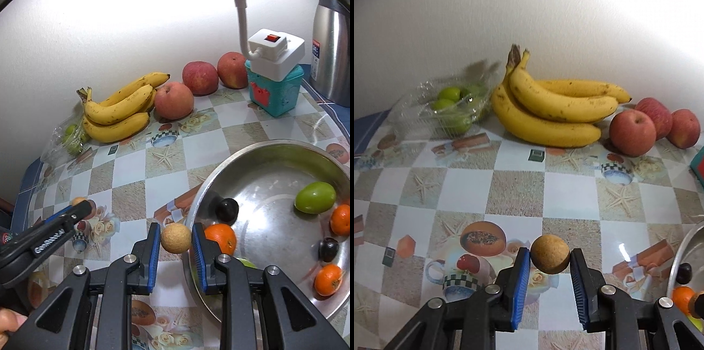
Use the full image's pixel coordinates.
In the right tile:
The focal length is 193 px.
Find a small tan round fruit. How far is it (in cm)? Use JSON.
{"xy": [550, 254], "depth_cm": 11.6}
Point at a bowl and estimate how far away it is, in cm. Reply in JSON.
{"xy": [679, 257], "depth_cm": 17.2}
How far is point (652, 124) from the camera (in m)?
0.240
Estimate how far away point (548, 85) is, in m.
0.248
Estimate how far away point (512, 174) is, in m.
0.240
